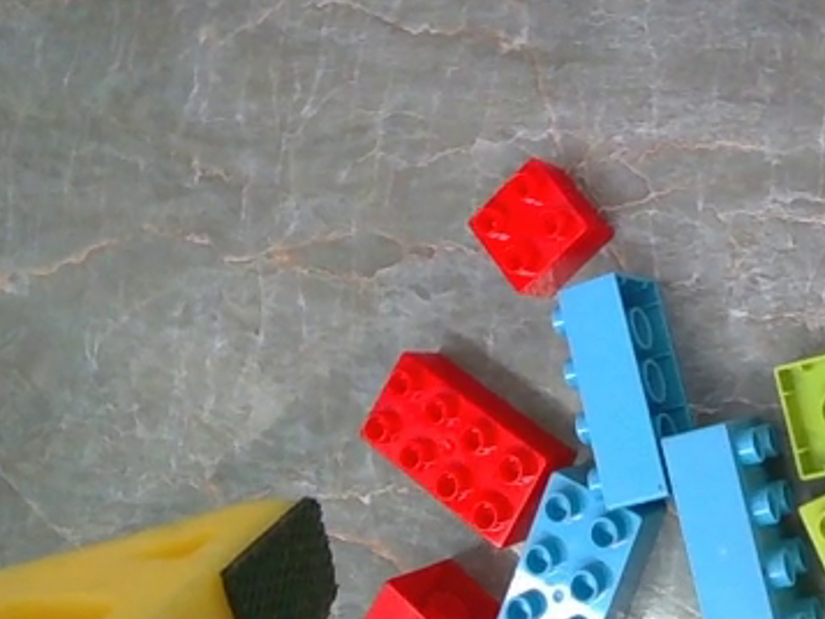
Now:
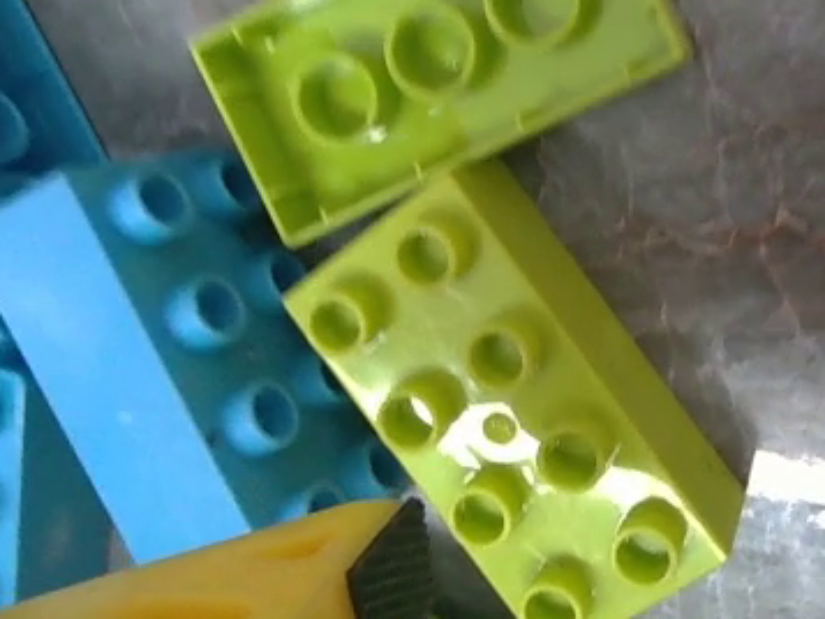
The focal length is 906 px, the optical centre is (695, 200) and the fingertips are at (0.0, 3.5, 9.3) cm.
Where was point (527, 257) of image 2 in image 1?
out of view
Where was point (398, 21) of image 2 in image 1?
out of view
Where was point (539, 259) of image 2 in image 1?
out of view
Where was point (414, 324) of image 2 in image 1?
out of view
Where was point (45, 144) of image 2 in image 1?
[668, 395]
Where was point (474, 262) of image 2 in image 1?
out of view
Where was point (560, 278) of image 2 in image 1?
out of view
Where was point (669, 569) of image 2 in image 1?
out of view
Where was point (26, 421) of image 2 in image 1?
[636, 542]
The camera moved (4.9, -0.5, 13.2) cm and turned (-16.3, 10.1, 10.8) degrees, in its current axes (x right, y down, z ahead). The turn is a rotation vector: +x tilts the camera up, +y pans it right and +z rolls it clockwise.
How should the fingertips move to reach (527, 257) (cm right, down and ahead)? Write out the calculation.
Match in image 1: out of view, so can't triangulate
Depth by eye ≈ 12.2 cm
Right of the camera = (x - centre x) · depth / focal length = (527 - 695) · 12.2 / 906 = -2.3 cm
Down from the camera = (y - centre y) · depth / focal length = (257 - 200) · 12.2 / 906 = 0.8 cm
From the fingertips = (right, down, depth) - fingertips = (-2.3, 0.8, 12.2) - (0.0, 3.5, 9.3) = (-2.3, -2.7, 2.9) cm
Would closing now pinch that exact spot? no
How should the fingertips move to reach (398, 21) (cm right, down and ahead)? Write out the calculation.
Match in image 1: out of view, so can't triangulate
Depth by eye ≈ 12.2 cm
Right of the camera = (x - centre x) · depth / focal length = (398 - 695) · 12.2 / 906 = -4.0 cm
Down from the camera = (y - centre y) · depth / focal length = (21 - 200) · 12.2 / 906 = -2.4 cm
From the fingertips = (right, down, depth) - fingertips = (-4.0, -2.4, 12.2) - (0.0, 3.5, 9.3) = (-4.0, -5.9, 2.9) cm
Would closing now pinch that exact spot? no
